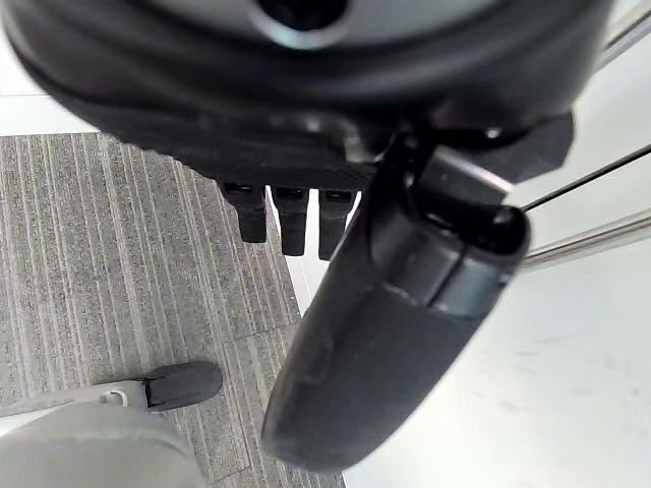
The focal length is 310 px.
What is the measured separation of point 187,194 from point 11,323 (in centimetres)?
34.6

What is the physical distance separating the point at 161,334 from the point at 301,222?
53.0cm

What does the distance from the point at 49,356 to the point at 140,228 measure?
0.249 m

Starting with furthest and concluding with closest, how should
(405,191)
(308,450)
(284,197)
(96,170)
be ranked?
(96,170), (284,197), (308,450), (405,191)

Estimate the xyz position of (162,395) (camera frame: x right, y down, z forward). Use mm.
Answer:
(-299, 236, 518)

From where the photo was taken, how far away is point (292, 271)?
0.643 meters

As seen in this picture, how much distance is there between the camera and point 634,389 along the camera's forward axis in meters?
0.120

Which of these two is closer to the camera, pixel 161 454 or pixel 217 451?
pixel 161 454

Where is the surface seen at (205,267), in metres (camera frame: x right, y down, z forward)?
(-0.262, 0.024, 0.599)

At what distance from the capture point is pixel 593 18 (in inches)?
1.65

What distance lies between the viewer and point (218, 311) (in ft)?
1.933

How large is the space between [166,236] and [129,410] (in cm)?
46.8

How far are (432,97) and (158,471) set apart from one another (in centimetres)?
19.0

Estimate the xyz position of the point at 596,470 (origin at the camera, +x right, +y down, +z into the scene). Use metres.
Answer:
(0.120, 0.101, 0.142)

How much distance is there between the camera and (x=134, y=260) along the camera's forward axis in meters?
0.559

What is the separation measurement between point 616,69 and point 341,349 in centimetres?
14.4

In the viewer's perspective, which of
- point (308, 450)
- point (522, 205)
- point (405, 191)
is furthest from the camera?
point (522, 205)

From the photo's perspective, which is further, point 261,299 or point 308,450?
point 261,299

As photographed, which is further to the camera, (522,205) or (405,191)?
(522,205)

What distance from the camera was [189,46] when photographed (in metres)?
0.042

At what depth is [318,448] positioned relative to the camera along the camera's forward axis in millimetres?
75

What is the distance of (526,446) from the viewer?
18.0 cm

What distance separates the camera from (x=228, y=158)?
6.2cm
